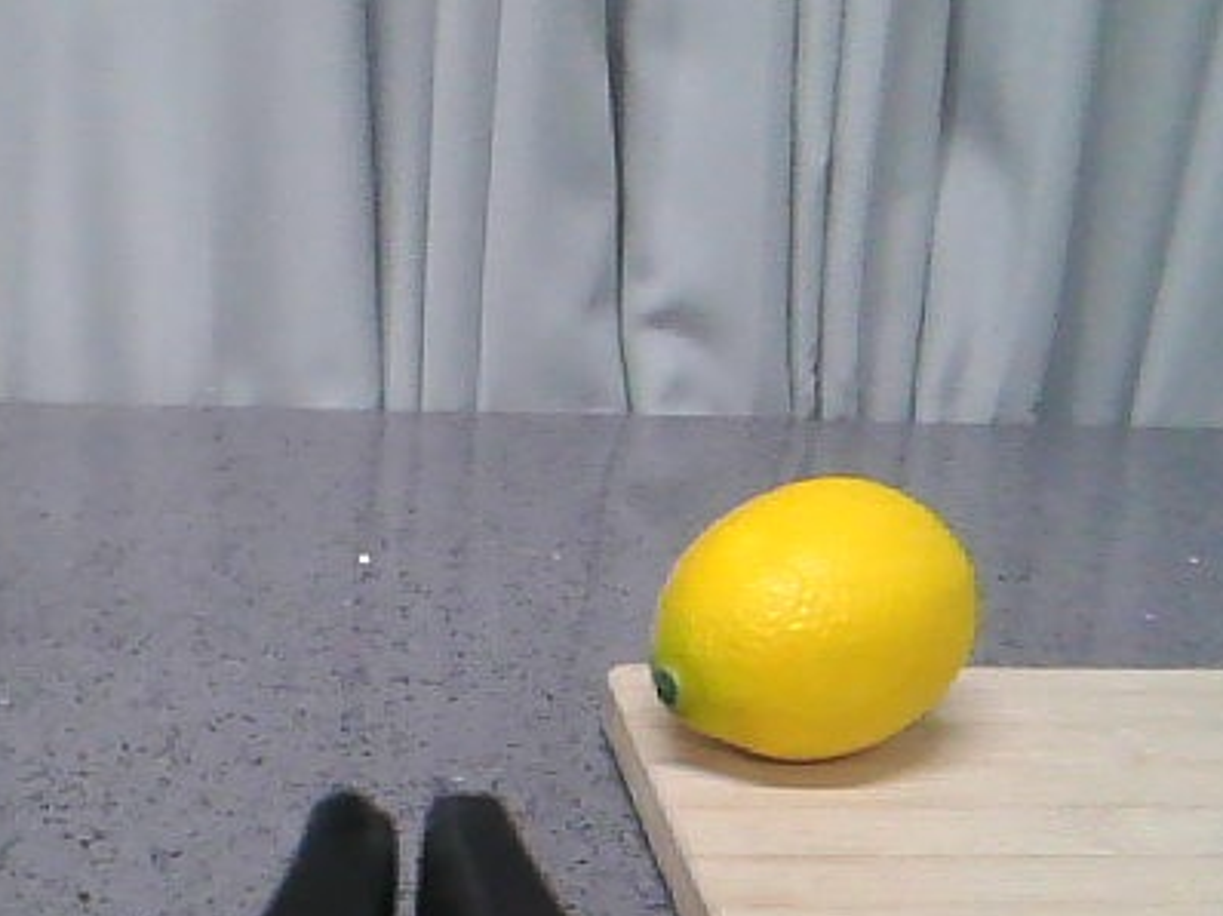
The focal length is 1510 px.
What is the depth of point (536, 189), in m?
0.702
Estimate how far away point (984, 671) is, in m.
0.434
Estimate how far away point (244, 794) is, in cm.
38.9
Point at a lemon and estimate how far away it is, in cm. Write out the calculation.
Pixel: (815, 619)
Endpoints: (656, 617), (978, 617)
Apparent size = 978 - 656 = 322 px
True size: about 7.8 cm
Distance from the camera = focal length * true size / apparent size = 1510 * 7.8 / 322 = 36.6 cm
